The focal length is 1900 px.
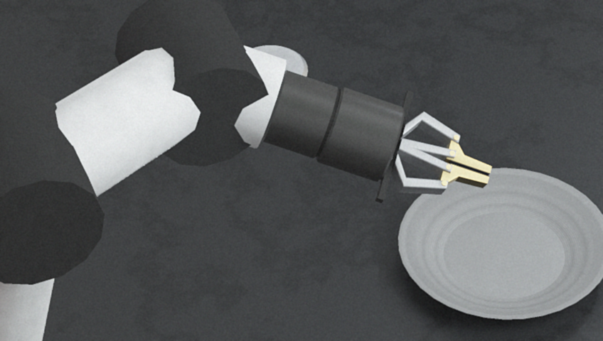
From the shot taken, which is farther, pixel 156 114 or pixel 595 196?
pixel 595 196

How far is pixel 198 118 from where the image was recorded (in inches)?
60.87

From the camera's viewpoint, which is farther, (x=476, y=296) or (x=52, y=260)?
(x=476, y=296)

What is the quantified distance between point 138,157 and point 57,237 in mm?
116

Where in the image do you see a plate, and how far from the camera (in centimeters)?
(505, 245), 189.2 centimeters

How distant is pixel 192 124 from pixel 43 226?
0.642ft

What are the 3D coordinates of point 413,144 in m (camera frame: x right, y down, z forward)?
(0.094, -0.022, 1.600)

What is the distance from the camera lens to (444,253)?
188.7 cm

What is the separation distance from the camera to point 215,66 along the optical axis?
1521 mm

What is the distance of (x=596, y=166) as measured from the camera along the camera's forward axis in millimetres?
1976

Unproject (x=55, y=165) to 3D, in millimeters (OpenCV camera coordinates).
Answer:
(-179, -4, 1385)

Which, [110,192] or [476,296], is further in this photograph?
[110,192]

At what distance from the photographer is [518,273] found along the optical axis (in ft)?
6.11

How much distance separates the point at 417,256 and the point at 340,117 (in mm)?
337

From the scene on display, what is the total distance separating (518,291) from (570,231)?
0.314 feet

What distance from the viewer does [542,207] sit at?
6.305ft

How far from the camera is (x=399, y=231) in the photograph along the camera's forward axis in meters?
1.92

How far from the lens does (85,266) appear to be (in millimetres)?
1899
